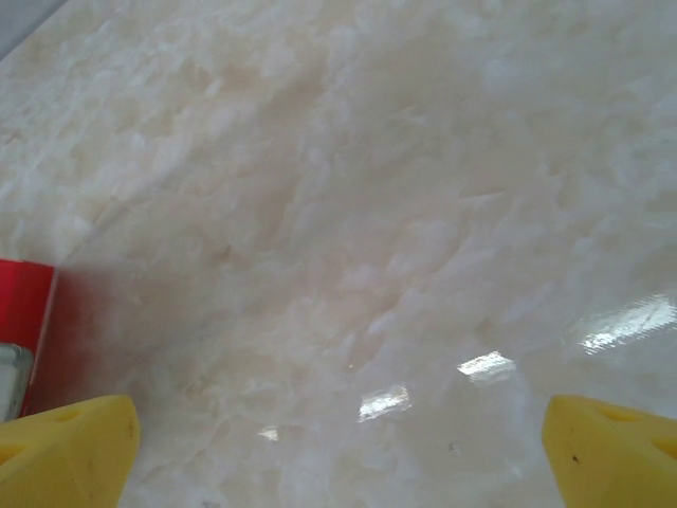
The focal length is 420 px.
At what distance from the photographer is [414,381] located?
0.212 meters

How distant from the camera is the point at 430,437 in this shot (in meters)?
0.204

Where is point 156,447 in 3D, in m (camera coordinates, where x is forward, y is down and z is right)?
(0.267, 0.122, -0.119)

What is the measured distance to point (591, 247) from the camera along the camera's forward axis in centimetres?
19.3

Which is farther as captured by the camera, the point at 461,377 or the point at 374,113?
the point at 374,113

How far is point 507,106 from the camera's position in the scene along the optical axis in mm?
222

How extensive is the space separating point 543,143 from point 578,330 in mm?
94

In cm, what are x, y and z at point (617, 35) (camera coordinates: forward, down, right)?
(20.7, -11.2, 14.0)

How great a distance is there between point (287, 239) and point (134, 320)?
0.132 metres

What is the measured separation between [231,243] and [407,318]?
5.04 inches

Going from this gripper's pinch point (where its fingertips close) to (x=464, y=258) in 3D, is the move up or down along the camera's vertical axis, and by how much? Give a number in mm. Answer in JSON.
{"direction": "up", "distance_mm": 35}

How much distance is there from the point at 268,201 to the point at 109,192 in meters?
0.155

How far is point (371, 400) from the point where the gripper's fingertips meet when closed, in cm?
13.3

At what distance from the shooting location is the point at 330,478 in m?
0.219

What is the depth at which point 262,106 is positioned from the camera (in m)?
0.289

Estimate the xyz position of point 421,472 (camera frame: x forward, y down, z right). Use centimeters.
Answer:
(20.2, 10.5, 4.0)

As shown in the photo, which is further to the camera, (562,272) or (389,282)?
(389,282)

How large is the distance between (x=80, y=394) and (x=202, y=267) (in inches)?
5.41

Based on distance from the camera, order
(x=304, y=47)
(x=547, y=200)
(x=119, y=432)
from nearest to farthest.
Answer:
(x=119, y=432) → (x=547, y=200) → (x=304, y=47)

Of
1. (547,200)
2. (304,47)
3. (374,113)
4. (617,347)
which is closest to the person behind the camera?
(617,347)

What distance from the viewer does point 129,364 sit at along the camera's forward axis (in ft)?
0.951

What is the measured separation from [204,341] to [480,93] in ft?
0.733

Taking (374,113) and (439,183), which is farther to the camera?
(374,113)

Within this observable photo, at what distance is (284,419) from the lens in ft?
0.775

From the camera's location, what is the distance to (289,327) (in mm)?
246

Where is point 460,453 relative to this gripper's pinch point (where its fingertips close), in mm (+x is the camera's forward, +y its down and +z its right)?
(104, 58, 57)

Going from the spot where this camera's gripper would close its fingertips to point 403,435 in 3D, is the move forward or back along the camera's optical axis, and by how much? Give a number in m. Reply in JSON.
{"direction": "forward", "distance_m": 0.116}
